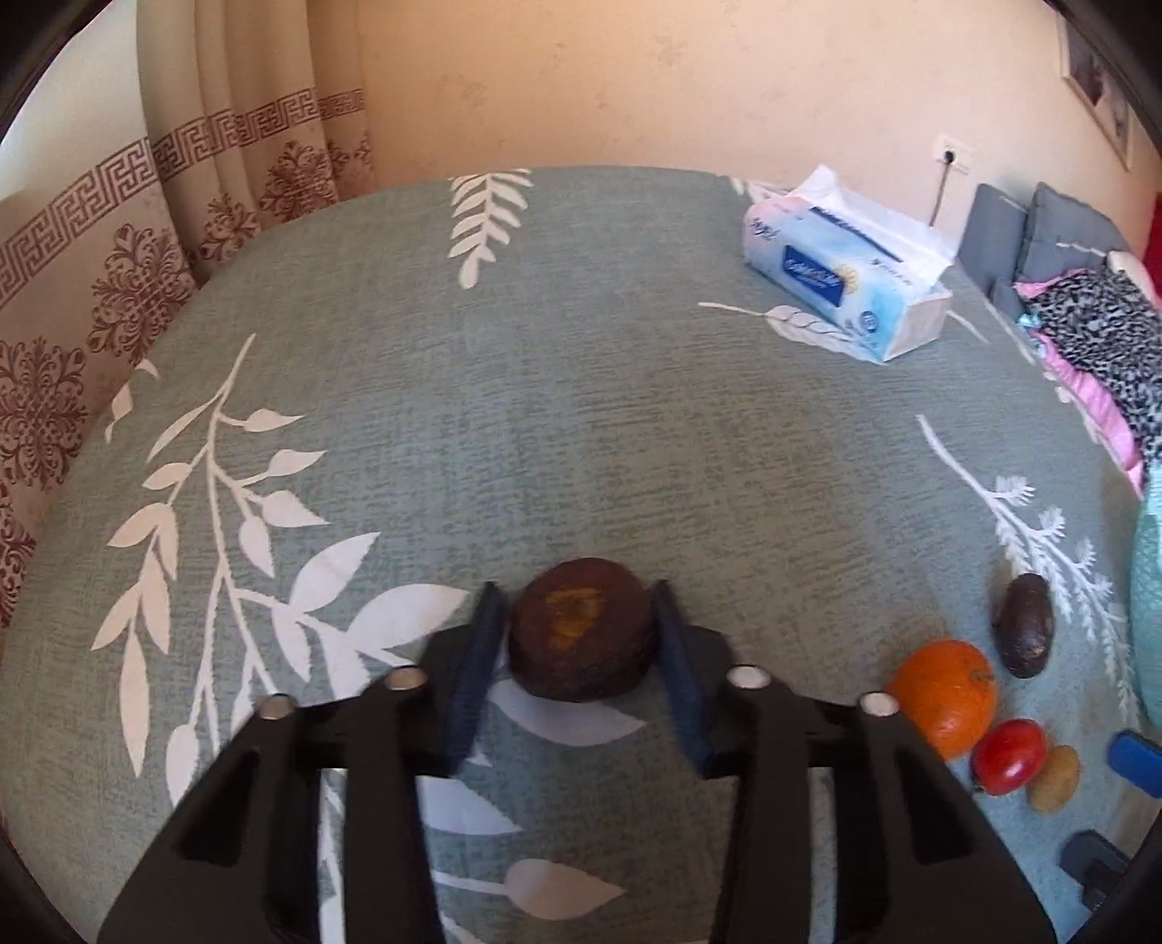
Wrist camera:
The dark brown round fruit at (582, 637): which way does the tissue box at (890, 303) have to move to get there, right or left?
left
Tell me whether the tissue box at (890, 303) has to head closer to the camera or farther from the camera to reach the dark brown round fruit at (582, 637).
closer
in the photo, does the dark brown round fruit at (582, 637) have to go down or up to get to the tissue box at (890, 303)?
up
